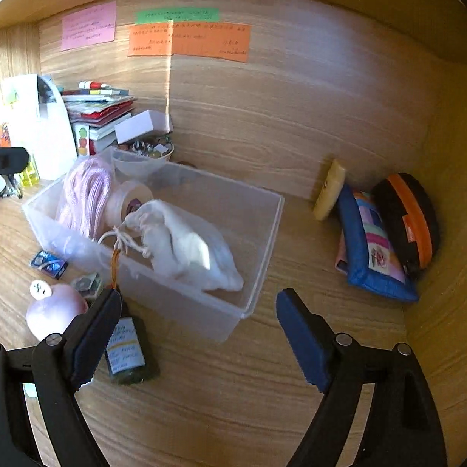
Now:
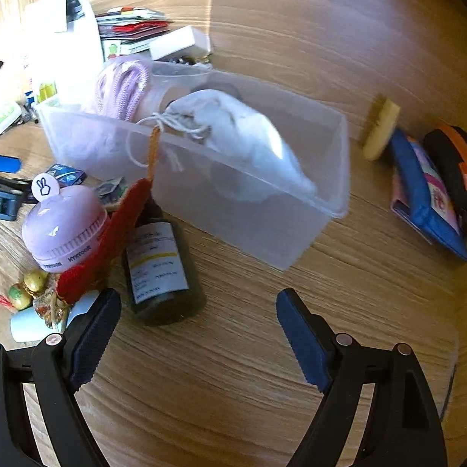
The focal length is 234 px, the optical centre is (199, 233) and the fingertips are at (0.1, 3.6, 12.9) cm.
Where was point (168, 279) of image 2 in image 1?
[132, 359]
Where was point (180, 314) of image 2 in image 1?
[143, 378]
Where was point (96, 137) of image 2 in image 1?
[72, 241]
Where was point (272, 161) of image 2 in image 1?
[202, 272]
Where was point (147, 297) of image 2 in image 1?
[119, 370]
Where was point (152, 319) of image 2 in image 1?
[124, 382]
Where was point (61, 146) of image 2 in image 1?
[45, 239]
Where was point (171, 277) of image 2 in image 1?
[134, 357]
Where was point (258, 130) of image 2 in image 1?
[190, 247]
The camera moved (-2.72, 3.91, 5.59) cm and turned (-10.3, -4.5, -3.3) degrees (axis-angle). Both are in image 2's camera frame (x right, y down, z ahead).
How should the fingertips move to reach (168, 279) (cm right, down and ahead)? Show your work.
Match in image 1: (132, 359)
Lens distortion: too large to triangulate
Depth ≈ 11.5 cm
Right of the camera = (x − centre x) × depth ÷ focal length = (168 − 199) × 11.5 ÷ 234 = -1.5 cm
Down from the camera = (y − centre y) × depth ÷ focal length = (279 − 233) × 11.5 ÷ 234 = 2.3 cm
Offset = (right, down, depth) − fingertips = (-1.5, 2.3, 11.5) − (0.1, 3.6, 12.9) = (-1.6, -1.3, -1.4) cm
Would closing now pinch that exact spot? maybe
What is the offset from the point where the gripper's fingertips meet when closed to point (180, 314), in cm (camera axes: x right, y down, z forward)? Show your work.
Match in image 1: (143, 378)
Lens distortion: too large to triangulate
Depth ≈ 12.8 cm
Right of the camera ≈ -1.0 cm
Down from the camera ≈ 4.6 cm
Offset = (right, down, depth) − fingertips = (-1.0, 4.6, 12.8) − (0.1, 3.6, 12.9) = (-1.1, 1.0, -0.1) cm
Would closing now pinch that exact spot? yes
